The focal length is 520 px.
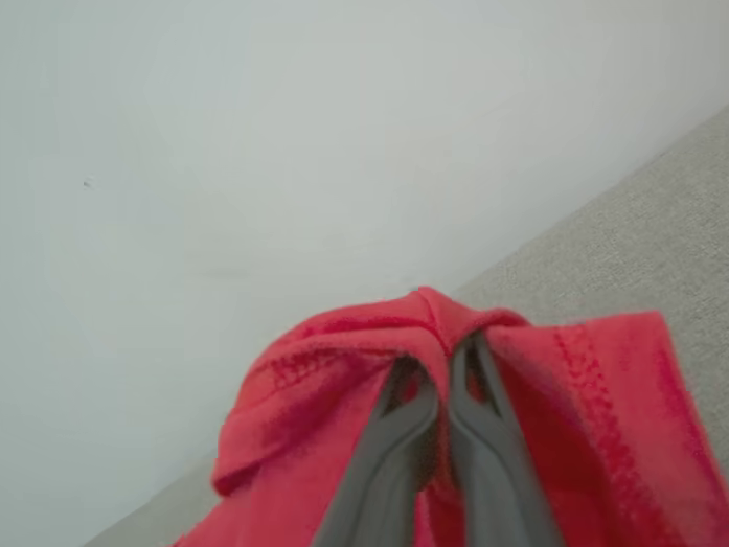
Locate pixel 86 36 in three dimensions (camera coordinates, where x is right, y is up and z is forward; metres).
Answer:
(-0.237, 0.205, 0.496)

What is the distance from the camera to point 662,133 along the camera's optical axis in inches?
18.79

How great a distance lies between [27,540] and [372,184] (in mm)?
897

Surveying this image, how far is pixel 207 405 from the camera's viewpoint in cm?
72.4

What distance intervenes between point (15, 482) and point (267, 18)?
79.8 centimetres

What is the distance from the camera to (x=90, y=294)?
64.2cm

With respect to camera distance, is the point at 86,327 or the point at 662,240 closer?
the point at 662,240

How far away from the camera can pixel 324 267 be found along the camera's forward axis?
0.595 meters

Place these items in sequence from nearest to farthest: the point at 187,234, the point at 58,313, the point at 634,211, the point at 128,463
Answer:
1. the point at 634,211
2. the point at 187,234
3. the point at 58,313
4. the point at 128,463

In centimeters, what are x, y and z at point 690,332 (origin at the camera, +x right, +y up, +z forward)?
(14.0, -2.5, 20.0)

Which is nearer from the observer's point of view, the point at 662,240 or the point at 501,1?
the point at 662,240

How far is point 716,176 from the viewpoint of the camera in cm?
25.8

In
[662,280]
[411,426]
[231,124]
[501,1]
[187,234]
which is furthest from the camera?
[187,234]

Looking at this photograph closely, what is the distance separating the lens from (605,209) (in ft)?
1.051

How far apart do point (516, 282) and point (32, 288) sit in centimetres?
56.8

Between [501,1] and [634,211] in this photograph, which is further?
[501,1]

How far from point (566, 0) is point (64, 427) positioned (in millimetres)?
811

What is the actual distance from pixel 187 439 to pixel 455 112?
582 millimetres

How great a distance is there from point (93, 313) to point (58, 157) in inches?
7.45

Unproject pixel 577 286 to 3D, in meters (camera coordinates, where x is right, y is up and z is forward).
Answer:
(0.120, -0.007, 0.277)

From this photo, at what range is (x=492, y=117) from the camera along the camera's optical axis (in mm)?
489

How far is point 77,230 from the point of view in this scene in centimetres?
60.0

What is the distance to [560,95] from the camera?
47.1cm
